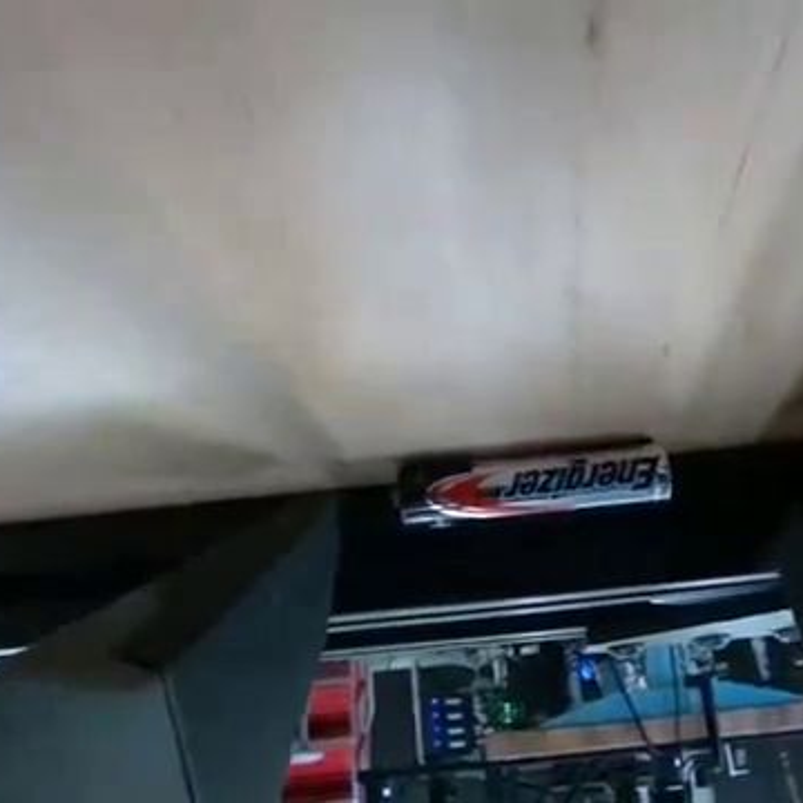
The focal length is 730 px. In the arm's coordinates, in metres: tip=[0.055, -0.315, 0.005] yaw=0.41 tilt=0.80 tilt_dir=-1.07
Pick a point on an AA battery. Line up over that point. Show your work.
AA battery: pixel (534, 482)
Spot straight below the gripper: (568, 486)
Gap right in the image ~ -0.005 m
Gap up in the image ~ -0.002 m
Image right, in the arm's axes = (cos(yaw), sin(yaw)) = (cos(0.41), sin(0.41)) = (0.917, 0.399)
Image up, in the arm's axes = (-sin(yaw), cos(yaw)) = (-0.399, 0.917)
Move = gap right * image right + gap up * image up = -0.005 * (0.917, 0.399) + (-0.002) * (-0.399, 0.917) = (-0.004, -0.004) m
Goal = tip + move = (0.055, -0.315) + (-0.004, -0.004) = (0.051, -0.319) m
Length of the move = sqrt((-0.004)**2 + (-0.004)**2) = 0.006 m
Lined up already (within 0.02 m)? 0.006 < 0.02, so yes
